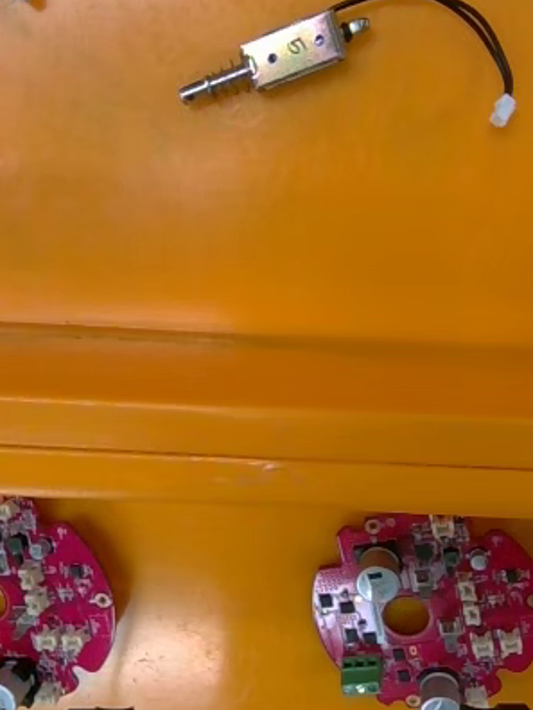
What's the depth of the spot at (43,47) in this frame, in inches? approx. 9.2 in
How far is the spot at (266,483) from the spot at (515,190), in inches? approx. 5.2 in
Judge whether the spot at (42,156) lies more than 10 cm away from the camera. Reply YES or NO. YES
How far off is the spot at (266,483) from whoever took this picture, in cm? approx. 19.8 cm
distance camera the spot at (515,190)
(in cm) approx. 23.8 cm
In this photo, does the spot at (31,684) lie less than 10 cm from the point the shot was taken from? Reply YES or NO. NO
